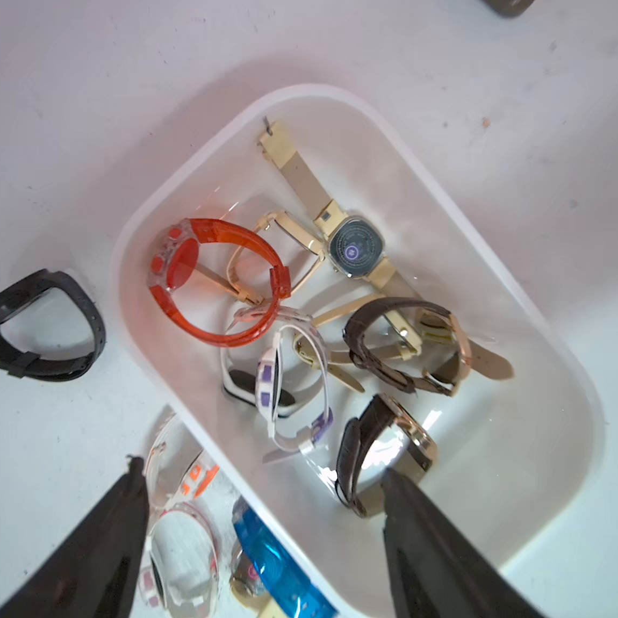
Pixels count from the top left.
The bright orange watch at (218,281) on the left side of the tool? Format: JSON
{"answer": true}
left/right + up/down from the gripper axis to the blue watch at (280,560)
In cm, please. Format: JSON Positive means left and up.
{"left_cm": -1.1, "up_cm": -11.9}
how far the white storage box at (496,465) from gripper fingers
In cm, please. Format: JSON
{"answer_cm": 20.5}
Where does the black watch at (38,323) sit laterally compared with the fingertips (cm)? Format: JSON Positive means left.
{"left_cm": 14.9}
